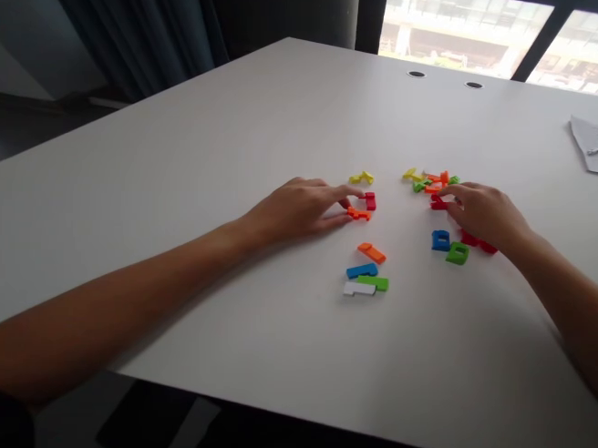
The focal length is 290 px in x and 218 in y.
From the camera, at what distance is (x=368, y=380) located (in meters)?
0.29

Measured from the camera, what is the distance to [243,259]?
34.4 cm

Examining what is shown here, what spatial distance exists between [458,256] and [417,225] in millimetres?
85

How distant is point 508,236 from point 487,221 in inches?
1.28

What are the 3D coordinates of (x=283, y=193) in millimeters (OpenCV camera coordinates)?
(-18, -53, 375)

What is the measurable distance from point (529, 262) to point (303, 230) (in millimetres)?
261

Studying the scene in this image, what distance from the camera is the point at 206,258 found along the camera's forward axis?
1.105 feet

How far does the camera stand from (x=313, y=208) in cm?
35.0

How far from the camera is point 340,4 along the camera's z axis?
1170mm

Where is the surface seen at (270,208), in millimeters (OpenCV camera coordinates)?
(-31, -26, 358)

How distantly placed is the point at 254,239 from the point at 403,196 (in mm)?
254

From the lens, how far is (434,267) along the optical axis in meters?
0.35

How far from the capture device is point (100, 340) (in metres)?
0.33

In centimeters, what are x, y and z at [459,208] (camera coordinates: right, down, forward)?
(22.3, -2.7, 36.1)

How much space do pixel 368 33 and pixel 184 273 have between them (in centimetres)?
166.7

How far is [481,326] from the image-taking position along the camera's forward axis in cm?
30.1

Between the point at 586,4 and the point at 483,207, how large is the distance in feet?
5.19

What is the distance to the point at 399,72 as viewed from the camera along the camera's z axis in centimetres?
96.8
